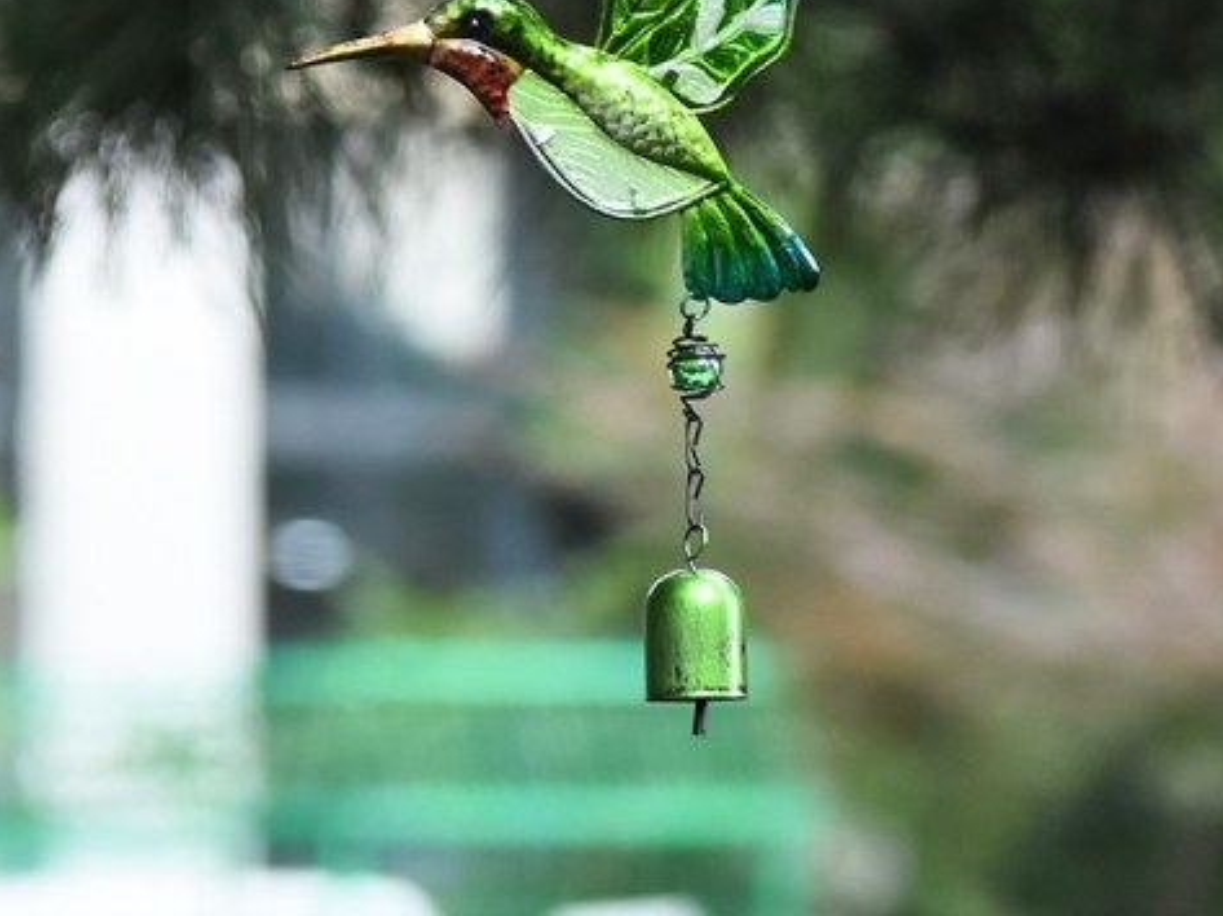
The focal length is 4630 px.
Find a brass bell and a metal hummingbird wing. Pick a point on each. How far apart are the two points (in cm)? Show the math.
Brass bell: pixel (694, 640), depth: about 143.9 cm
Metal hummingbird wing: pixel (714, 1), depth: about 140.7 cm
Offset in the image plane: about 19.8 cm
Depth offset = 143.9 - 140.7 = 3.2 cm
Straight-line distance = sqrt(offset in the image plane^2 + depth offset^2) = sqrt(19.8^2 + 3.2^2) = 20.1 cm
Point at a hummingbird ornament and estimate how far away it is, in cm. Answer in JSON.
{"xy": [655, 172], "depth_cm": 137.3}
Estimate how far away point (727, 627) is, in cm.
144.6
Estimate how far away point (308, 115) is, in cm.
210.0
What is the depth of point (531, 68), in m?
1.38
